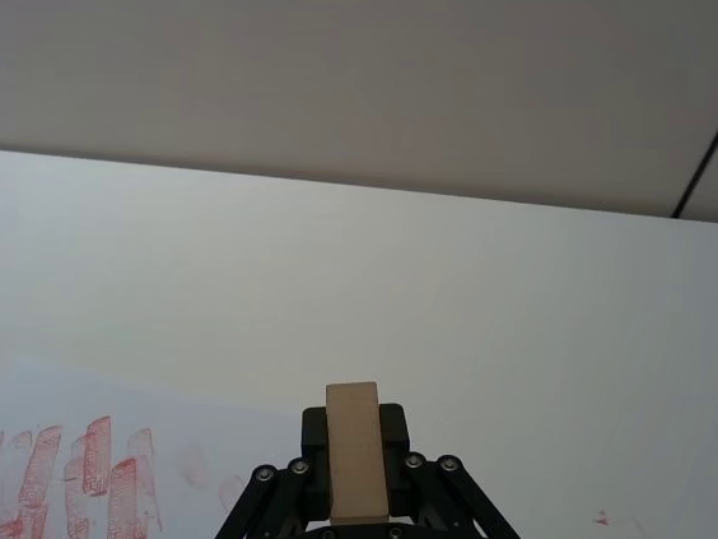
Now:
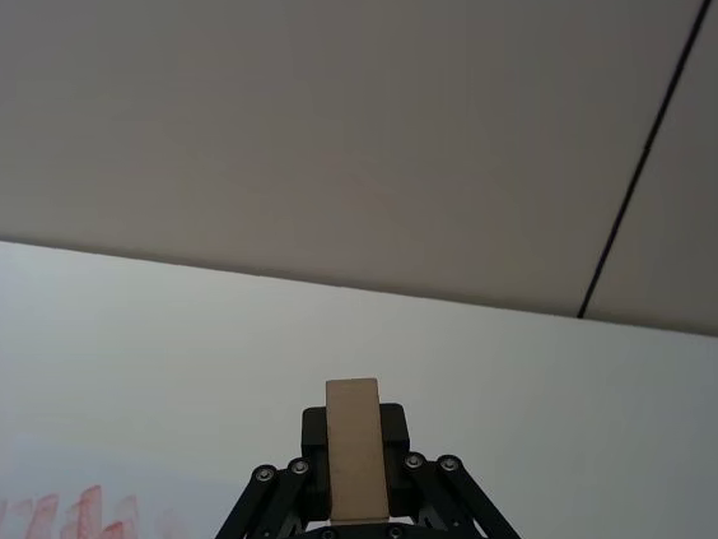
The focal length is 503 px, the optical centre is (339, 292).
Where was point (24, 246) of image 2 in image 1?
[20, 157]
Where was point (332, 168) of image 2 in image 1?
[375, 35]
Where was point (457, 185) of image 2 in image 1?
[535, 49]
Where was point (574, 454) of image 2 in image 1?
[682, 380]
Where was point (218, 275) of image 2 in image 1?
[239, 183]
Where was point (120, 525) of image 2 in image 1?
[133, 462]
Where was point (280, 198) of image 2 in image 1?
[310, 80]
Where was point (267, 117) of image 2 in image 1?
out of view
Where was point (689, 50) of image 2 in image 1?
out of view
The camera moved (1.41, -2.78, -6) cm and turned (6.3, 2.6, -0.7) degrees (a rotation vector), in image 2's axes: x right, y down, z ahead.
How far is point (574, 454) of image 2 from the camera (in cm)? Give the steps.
In image 1: (682, 380)
Lens distortion: small
With the camera's turn undone = (682, 380) rotated by (-6.3, -2.6, 0.7) degrees = (656, 439)
Parallax in x = 656 - 574 = 82 px
Pixels from centre = 656 - 339 = 317 px
Depth = (focal length · move right - pixels from centre · move ahead) / parallax = (503 · 1.41 - 317 · (-6)) / 82 = (709.23 - (-1902)) / 82 = 2611.23 / 82 = 31.8 cm
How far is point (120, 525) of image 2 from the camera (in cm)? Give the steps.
In image 1: (133, 462)
Lens distortion: small
With the camera's turn undone = (133, 462) rotated by (-6.3, -2.6, 0.7) degrees = (93, 528)
Parallax in x = 93 - 120 = -27 px
Pixels from centre = 93 - 339 = -246 px
Depth = (focal length · move right - pixels from centre · move ahead) / parallax = (503 · 1.41 - (-246) · (-6)) / (-27) = (709.23 - 1476) / (-27) = -766.77 / (-27) = 28.4 cm
